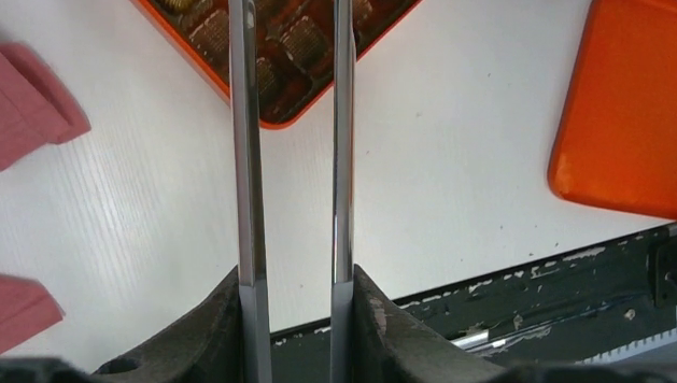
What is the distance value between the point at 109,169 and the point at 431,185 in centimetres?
25.2

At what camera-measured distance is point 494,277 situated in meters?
0.43

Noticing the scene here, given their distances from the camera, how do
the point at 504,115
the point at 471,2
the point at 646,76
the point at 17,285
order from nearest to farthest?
the point at 17,285 < the point at 471,2 < the point at 504,115 < the point at 646,76

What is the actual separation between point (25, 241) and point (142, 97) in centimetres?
13.1

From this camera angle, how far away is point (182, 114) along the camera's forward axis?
0.33m

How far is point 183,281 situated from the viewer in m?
0.35

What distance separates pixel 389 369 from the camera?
0.07 meters

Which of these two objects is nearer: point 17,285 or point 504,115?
point 17,285

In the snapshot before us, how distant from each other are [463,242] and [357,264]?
97mm

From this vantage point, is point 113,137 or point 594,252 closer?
point 113,137

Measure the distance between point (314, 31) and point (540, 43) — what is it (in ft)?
0.69

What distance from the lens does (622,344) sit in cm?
48.7

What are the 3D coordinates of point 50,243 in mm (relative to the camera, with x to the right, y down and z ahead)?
(-205, 37, 314)

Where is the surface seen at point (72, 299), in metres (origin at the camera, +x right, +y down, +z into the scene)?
(-0.195, 0.079, 0.324)

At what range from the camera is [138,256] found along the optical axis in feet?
1.10

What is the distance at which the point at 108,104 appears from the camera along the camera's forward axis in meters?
0.31

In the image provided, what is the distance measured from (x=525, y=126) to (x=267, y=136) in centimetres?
22.5

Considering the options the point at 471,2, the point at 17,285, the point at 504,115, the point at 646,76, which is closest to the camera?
the point at 17,285

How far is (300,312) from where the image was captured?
1.247 ft

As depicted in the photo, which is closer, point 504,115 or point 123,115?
point 123,115

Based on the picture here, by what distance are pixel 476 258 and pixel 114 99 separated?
1.060ft

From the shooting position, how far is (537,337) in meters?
0.45

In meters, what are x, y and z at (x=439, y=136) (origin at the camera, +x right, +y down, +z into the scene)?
(0.083, -0.045, 0.394)
